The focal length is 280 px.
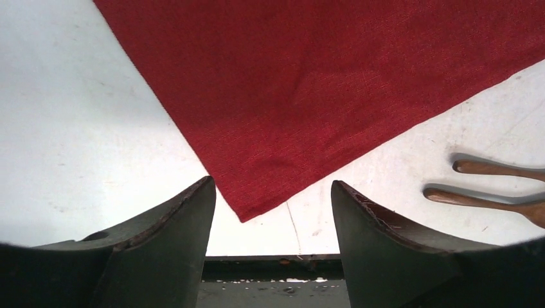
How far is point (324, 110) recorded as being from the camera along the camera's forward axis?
8.26 inches

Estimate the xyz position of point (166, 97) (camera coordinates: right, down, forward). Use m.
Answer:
(-0.075, -0.041, 0.194)

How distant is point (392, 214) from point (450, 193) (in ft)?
0.603

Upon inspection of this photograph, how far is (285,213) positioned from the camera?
23.6 cm

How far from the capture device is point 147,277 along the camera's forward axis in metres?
0.073

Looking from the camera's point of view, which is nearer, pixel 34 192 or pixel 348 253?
pixel 348 253

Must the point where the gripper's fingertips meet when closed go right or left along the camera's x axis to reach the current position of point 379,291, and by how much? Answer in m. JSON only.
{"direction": "right", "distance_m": 0.033}

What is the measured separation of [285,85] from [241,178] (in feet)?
0.260

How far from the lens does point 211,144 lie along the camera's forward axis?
0.208m

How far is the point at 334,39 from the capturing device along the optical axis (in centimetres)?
19.3

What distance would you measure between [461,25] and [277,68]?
13.9 cm

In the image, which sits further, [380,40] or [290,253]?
[290,253]

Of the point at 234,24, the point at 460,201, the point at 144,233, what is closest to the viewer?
the point at 144,233

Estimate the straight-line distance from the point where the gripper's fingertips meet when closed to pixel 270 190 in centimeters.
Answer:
7.7

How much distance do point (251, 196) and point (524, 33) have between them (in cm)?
24.3

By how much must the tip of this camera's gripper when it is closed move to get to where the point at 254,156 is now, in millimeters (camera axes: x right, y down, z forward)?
(-14, -17, 66)

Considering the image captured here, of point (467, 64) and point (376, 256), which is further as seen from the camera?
point (467, 64)

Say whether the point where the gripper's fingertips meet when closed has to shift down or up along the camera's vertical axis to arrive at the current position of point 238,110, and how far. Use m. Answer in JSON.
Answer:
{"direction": "up", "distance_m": 0.051}

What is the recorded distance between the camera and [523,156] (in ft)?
0.800

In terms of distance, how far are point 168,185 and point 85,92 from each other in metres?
0.086

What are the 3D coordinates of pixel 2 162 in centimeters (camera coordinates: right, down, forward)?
(-19.4, 0.5, 19.6)

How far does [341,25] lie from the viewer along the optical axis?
191mm

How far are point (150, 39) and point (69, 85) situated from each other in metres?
0.064

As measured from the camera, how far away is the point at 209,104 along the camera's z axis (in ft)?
0.651

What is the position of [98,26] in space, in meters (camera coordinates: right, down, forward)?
(-0.112, -0.083, 0.175)

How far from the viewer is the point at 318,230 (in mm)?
245

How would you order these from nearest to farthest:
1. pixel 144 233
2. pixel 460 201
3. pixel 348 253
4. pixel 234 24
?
1. pixel 144 233
2. pixel 348 253
3. pixel 234 24
4. pixel 460 201
